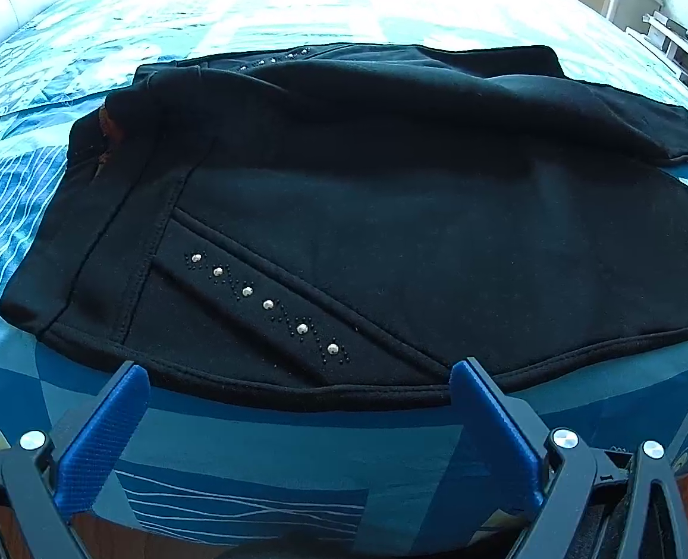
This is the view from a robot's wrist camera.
- Distance from camera to the spot at pixel (383, 0): does it exceed 90 cm? Write 1 for yes and 0 for no.
- 0
- Distance from camera to the spot at pixel (545, 234): does it exceed 8 cm? Write 1 for yes and 0 for no.
- 1
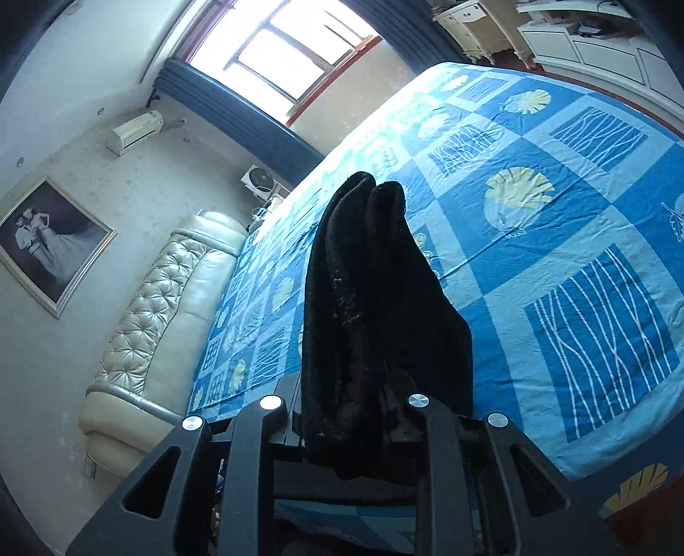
- Distance from camera to the spot at pixel (260, 223): does it exceed 100 cm? Write 1 for yes and 0 for no.
- 1
- Distance from camera to the spot at pixel (489, 422): does it exceed 3 cm? Write 1 for yes and 0 for no.
- 1
